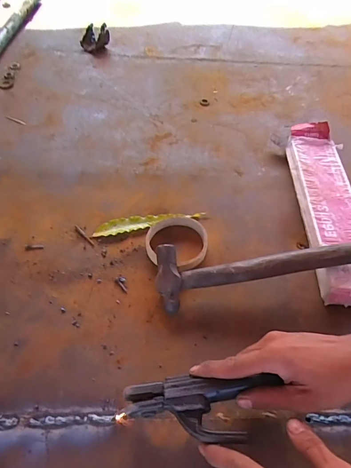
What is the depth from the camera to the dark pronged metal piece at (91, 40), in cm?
81.1
